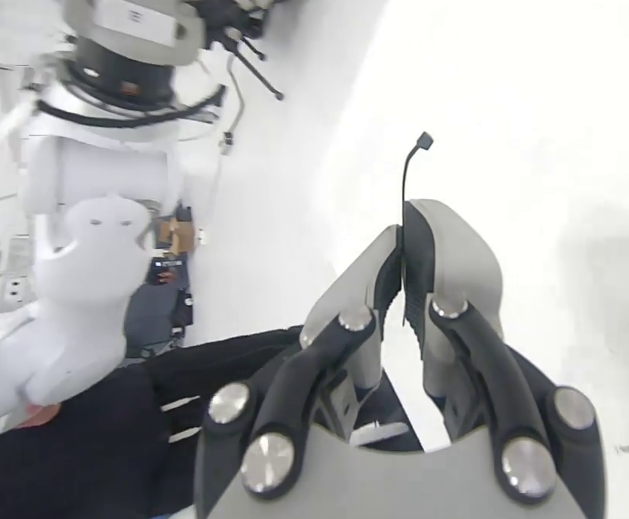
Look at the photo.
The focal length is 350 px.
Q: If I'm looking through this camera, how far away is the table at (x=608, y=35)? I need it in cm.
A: 17.5 cm.
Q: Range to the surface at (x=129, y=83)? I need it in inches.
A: 10.8 in, roughly.
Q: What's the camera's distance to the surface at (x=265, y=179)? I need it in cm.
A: Somewhere near 259.4 cm.
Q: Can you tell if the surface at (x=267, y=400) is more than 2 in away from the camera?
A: yes
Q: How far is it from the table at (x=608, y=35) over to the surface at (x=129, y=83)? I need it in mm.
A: Looks like 340 mm.
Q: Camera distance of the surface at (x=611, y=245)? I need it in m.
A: Maybe 0.190 m.
